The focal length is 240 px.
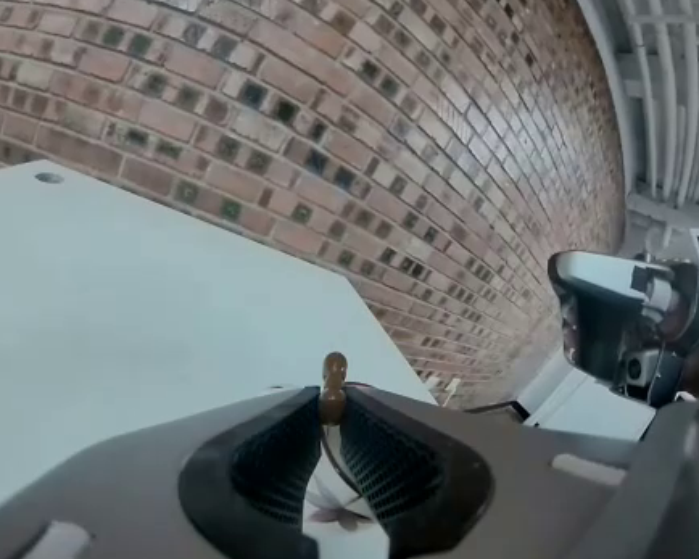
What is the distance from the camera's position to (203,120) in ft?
1.232

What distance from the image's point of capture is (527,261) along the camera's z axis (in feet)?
3.510

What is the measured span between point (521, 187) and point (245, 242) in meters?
0.979

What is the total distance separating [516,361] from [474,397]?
44.8 cm

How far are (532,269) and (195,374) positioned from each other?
1.449 m

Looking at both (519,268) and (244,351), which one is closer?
(244,351)

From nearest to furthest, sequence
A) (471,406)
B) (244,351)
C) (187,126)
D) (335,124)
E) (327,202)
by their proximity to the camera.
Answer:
(244,351), (187,126), (335,124), (327,202), (471,406)

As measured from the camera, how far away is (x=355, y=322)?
476 millimetres

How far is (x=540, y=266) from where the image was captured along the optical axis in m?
1.155

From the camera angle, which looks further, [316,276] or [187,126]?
[316,276]

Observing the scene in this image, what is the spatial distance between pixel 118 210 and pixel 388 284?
71.7cm

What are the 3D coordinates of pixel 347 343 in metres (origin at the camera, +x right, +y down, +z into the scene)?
(-0.003, 0.107, 0.395)

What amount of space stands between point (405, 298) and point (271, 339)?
611mm

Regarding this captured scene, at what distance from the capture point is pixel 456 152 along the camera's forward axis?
24.94 inches

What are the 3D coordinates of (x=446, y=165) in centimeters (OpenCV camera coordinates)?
(28.3, -32.5, 64.2)

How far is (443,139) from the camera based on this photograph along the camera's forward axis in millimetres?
598

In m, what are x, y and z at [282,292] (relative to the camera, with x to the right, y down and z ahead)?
(-0.120, 0.023, 0.424)

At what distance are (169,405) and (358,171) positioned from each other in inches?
22.42

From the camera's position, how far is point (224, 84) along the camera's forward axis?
14.09 inches

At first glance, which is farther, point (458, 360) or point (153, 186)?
point (458, 360)

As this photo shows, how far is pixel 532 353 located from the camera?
1.871 meters

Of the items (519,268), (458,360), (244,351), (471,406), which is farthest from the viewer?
(471,406)

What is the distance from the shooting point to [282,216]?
541 millimetres
